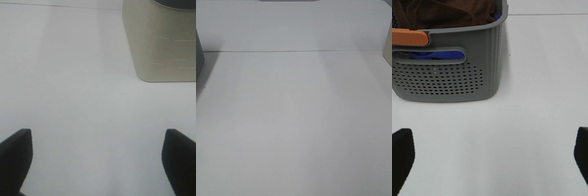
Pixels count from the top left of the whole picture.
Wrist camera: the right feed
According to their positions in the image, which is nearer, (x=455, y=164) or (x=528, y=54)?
(x=455, y=164)

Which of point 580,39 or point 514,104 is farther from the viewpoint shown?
point 580,39

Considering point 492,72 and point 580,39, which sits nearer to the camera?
point 492,72

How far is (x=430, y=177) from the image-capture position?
1.162 feet

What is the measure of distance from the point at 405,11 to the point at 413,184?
395mm

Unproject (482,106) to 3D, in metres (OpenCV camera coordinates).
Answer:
(-0.017, 0.019, 0.443)

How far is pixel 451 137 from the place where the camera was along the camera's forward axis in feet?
1.31

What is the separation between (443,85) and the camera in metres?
0.40

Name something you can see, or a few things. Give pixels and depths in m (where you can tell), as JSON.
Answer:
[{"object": "grey perforated basket", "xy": [442, 81], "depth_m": 0.389}, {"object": "towel", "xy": [442, 11], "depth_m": 0.447}, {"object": "orange strip", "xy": [395, 35], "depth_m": 0.294}, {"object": "blue cloth", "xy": [434, 54]}]

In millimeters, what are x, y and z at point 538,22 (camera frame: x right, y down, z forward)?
(158, -250, 655)

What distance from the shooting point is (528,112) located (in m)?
0.43

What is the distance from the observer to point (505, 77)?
497mm

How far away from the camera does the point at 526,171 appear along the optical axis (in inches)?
13.98

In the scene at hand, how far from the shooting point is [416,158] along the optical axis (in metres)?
0.38

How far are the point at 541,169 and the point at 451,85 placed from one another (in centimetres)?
22.6

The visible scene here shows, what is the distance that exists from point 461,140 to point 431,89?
0.384ft

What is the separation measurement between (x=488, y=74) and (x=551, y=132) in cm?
16.8

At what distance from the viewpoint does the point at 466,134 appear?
1.323 feet
